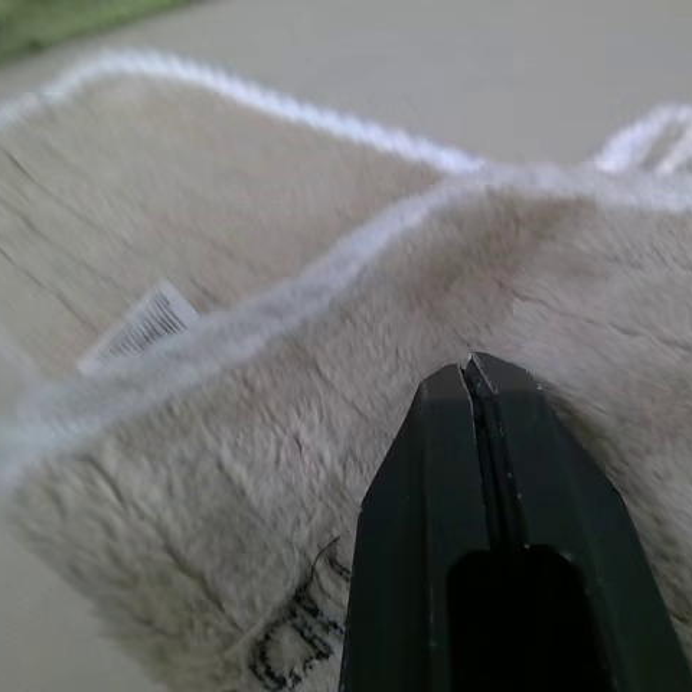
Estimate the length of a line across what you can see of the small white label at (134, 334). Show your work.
Physical size ≈ 2.4 cm
Endpoints: (86, 373), (183, 297)
Size in pixels = √((183 - 86)² + (373 - 297)²) = 123 px
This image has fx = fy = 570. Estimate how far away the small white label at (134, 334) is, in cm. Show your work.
Depth = focal length × physical size / size in pixels = 570 × 2.4 / 123 = 11.1 cm
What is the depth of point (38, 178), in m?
0.166
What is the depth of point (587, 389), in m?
0.091
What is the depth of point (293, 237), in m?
0.129
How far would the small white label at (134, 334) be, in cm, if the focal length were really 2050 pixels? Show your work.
Depth = focal length × physical size / size in pixels = 2050 × 2.4 / 123 = 40.0 cm
